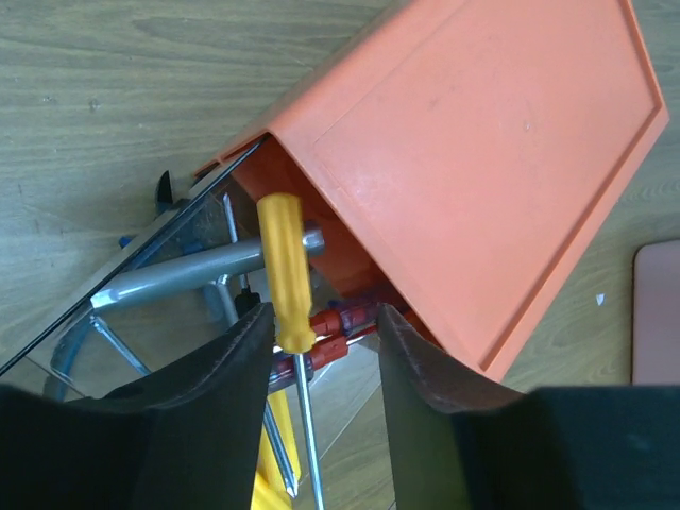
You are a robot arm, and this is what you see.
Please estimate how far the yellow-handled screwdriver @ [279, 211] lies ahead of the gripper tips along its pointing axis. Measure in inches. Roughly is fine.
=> Around 2 inches to go.
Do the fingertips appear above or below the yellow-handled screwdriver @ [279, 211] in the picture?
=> The fingertips appear below the yellow-handled screwdriver @ [279, 211] in the picture.
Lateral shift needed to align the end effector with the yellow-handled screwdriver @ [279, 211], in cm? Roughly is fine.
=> Best guess: 2 centimetres to the left.
